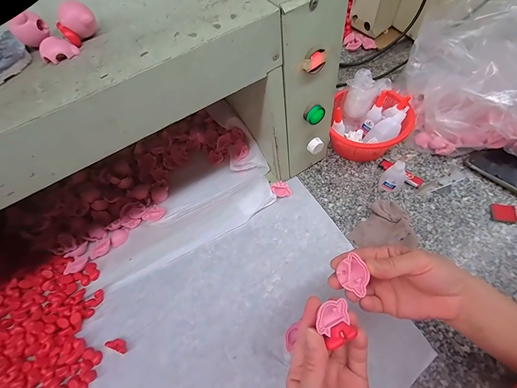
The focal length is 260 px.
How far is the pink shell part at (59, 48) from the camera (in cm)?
23.4
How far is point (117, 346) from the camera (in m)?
0.361
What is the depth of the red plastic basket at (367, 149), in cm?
47.5
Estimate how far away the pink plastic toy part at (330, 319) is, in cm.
22.5
